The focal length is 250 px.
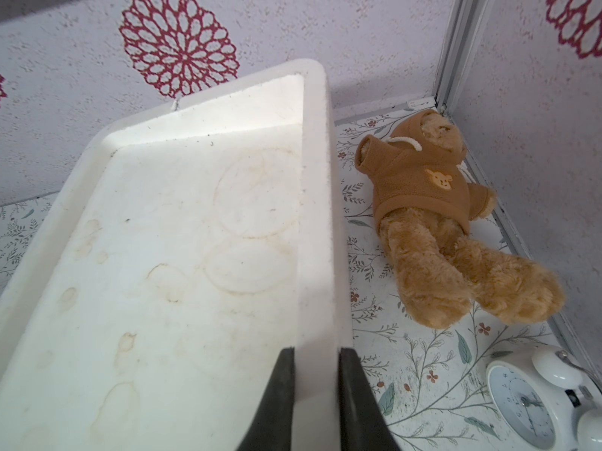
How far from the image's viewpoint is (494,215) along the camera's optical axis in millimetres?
382

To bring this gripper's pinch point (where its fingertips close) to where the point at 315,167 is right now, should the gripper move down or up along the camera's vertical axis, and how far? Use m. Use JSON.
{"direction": "up", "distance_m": 0.074}

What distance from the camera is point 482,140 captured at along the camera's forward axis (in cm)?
42.8

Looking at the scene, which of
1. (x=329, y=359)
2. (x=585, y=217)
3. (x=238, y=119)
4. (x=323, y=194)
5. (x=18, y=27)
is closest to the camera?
(x=329, y=359)

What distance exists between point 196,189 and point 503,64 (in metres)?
0.455

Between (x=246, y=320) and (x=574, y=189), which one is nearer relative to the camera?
(x=246, y=320)

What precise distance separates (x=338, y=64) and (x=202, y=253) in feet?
1.427

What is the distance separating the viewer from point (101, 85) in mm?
450

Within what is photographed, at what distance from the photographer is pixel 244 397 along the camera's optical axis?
111 mm

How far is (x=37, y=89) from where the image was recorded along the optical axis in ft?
1.465

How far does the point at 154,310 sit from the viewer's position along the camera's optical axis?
5.57 inches

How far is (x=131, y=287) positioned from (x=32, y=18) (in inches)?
18.06

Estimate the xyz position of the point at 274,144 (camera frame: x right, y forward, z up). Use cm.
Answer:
(-1.6, 16.8, 5.0)

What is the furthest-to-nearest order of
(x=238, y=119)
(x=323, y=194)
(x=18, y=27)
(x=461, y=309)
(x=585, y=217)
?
1. (x=18, y=27)
2. (x=585, y=217)
3. (x=461, y=309)
4. (x=238, y=119)
5. (x=323, y=194)

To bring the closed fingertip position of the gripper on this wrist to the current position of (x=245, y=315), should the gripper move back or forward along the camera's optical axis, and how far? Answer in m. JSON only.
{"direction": "forward", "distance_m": 0.030}

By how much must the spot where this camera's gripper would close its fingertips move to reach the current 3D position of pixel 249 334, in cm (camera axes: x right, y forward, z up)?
(-3.1, 2.6, 0.1)

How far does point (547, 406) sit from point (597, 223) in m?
0.200

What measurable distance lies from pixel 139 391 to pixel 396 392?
0.937ft

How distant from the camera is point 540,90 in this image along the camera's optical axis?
0.978 feet

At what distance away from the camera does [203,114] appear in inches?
7.05

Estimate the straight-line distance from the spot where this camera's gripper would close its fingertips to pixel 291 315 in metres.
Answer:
0.028

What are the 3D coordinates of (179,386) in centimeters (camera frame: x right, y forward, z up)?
(-5.5, 12.1, -6.9)

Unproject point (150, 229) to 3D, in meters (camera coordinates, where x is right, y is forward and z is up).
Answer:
(-0.095, 0.167, -0.002)

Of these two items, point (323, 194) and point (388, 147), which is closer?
point (323, 194)

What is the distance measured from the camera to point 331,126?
0.427ft

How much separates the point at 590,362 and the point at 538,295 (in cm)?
19.1

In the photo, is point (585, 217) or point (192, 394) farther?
point (585, 217)
